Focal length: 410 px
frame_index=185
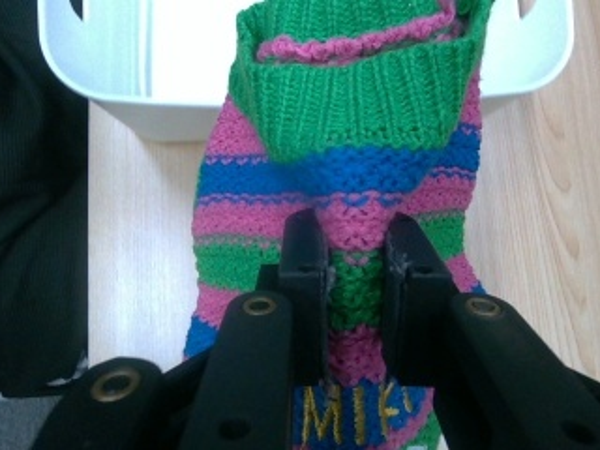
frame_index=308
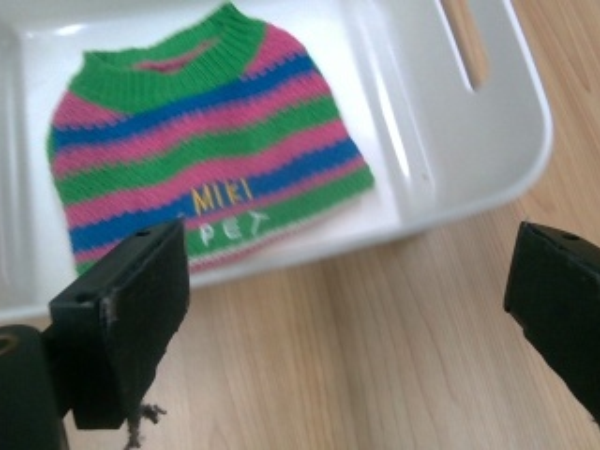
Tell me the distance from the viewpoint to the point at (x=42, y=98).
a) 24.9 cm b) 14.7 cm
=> a)
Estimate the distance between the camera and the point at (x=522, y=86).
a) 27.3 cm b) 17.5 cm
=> b)
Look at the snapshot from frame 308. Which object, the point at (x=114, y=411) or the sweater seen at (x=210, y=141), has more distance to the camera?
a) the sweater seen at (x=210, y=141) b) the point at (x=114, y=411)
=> a)
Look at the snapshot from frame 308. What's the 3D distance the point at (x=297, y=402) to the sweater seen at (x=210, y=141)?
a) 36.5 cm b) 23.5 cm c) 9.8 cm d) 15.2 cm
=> d)
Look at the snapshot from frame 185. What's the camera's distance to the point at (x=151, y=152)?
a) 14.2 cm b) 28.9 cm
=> b)
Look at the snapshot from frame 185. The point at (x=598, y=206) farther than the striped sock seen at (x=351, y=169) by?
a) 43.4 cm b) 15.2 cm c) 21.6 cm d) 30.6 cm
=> c)
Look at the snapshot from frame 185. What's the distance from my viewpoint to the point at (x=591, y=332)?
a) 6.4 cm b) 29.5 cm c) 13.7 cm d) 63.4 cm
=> b)
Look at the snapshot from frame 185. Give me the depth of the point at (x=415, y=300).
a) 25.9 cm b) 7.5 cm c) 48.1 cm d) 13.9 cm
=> b)
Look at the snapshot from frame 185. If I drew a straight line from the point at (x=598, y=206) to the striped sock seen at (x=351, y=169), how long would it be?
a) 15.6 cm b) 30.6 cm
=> b)
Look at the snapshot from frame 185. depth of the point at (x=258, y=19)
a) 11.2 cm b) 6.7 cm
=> a)
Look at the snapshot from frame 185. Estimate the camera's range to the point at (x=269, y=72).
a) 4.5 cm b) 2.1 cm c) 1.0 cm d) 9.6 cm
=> d)
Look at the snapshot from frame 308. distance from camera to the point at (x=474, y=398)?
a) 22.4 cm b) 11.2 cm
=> a)
